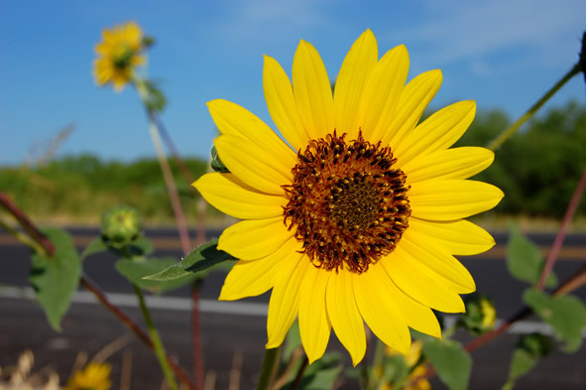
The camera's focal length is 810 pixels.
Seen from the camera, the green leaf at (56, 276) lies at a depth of 312 millimeters.
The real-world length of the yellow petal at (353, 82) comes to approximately 31 millimeters.
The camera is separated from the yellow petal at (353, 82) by 239 millimeters.
